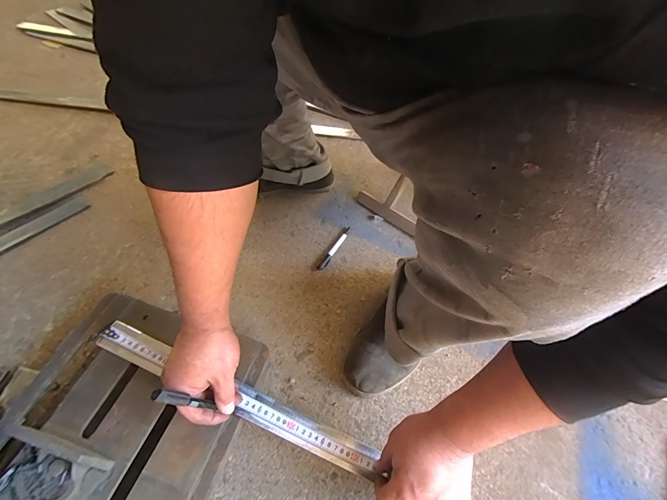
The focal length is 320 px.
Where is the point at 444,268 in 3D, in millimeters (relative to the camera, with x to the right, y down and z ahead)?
(87, 14, 256)

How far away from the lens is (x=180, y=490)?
401mm

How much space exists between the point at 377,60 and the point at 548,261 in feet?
0.72

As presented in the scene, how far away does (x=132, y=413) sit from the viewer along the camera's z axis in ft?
1.47

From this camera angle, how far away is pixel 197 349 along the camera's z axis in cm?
36.8

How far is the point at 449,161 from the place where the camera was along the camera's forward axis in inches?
9.65

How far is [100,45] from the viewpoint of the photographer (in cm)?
23.7

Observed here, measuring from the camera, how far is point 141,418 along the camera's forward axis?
1.457 ft

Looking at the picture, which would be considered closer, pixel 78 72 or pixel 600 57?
pixel 600 57

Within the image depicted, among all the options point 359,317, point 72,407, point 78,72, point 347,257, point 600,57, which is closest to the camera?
point 600,57

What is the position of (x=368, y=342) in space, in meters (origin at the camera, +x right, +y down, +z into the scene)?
(0.058, 0.157, 0.547)

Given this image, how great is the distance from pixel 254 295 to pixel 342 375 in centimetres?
22.3

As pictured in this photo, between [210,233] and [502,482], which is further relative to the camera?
[502,482]

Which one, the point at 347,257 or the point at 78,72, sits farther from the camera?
the point at 78,72

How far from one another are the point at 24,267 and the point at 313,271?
0.55 m

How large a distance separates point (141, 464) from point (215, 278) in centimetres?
27.7

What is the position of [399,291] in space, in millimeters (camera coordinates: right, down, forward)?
(104, 65, 511)

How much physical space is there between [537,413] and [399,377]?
237 mm

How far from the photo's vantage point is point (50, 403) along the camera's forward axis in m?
0.50

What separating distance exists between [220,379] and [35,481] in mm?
254

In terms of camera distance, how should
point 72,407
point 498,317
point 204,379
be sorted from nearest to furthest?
point 498,317, point 204,379, point 72,407

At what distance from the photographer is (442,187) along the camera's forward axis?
248 mm

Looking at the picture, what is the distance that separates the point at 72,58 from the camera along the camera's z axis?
1.08 meters
